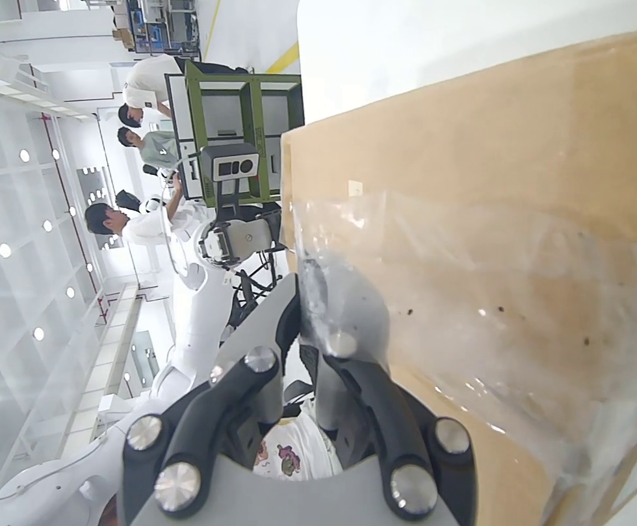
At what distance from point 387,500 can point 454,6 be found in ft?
1.302

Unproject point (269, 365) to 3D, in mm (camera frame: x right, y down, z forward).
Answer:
(-14, 27, 81)

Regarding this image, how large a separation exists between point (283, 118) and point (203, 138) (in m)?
0.488

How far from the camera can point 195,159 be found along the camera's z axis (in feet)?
5.798

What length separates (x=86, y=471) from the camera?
41.9cm

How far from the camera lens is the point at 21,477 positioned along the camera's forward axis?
0.387 meters

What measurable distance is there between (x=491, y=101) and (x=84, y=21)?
23.751ft

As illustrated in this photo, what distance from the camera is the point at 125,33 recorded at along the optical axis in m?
5.011

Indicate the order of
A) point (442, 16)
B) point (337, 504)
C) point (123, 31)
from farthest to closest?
point (123, 31) > point (442, 16) > point (337, 504)

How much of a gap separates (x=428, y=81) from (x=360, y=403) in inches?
14.66

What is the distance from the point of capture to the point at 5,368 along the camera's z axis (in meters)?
3.937

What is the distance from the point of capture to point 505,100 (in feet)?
0.328

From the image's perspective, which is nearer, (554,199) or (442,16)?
(554,199)

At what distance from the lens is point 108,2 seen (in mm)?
4867

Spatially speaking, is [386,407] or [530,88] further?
[530,88]

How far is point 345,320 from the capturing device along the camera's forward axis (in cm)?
9.1

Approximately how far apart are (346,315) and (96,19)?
7244 millimetres

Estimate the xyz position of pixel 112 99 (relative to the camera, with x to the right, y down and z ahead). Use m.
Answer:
(-4.122, -3.268, 5.949)

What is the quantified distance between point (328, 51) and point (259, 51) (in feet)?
8.956

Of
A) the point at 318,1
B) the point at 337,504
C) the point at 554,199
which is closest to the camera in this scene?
the point at 337,504

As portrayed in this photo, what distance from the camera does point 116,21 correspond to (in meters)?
4.914

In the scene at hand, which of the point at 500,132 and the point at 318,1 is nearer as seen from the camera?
the point at 500,132

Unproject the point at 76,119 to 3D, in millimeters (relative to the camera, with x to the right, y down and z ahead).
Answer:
(-4948, -2931, 5996)
